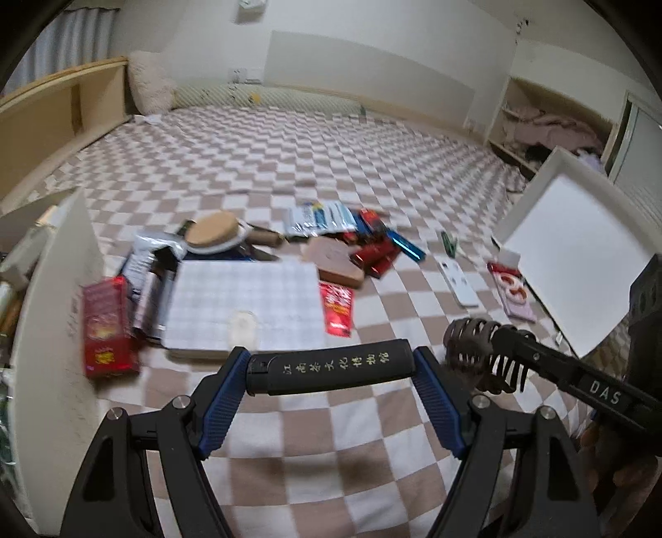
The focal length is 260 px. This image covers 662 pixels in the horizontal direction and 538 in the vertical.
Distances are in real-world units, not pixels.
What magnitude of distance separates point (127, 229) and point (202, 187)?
155 millimetres

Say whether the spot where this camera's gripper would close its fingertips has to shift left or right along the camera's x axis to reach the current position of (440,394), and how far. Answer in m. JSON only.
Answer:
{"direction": "right", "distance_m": 0.040}

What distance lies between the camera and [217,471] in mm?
130

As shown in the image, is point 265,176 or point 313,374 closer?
point 313,374

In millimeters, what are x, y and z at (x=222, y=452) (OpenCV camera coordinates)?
(-76, 121, 142)

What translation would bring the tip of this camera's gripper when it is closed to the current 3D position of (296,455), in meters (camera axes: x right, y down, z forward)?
(-0.023, 0.089, 0.022)

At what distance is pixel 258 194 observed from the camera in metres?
0.392

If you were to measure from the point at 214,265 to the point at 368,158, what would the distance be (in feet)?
1.700

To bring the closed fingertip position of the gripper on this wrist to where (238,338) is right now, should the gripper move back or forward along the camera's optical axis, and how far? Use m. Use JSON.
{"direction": "forward", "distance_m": 0.069}

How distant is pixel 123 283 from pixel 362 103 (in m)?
1.291

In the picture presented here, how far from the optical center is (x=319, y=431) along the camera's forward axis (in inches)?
6.70

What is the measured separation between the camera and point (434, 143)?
3.028 ft

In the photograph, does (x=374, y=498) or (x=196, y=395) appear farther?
(x=374, y=498)

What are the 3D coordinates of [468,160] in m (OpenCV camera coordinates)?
(0.595, -0.521, 0.872)

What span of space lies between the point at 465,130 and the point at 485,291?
139.2 centimetres

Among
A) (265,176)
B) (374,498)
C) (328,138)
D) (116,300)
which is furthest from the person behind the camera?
(328,138)

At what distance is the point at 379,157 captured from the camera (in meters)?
0.626

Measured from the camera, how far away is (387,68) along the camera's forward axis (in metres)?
0.894

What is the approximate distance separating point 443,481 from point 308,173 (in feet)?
1.703

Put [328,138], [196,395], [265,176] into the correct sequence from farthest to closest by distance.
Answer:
[328,138], [265,176], [196,395]

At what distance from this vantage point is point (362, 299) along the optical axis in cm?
27.7

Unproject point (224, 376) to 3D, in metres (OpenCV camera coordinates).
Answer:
(-0.040, 0.036, 0.088)

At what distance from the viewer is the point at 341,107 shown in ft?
3.128

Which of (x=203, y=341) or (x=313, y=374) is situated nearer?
(x=313, y=374)

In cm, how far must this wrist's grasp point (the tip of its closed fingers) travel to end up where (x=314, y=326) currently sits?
9.0

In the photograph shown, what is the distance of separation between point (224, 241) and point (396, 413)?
240 mm

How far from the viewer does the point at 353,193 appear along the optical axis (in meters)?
0.447
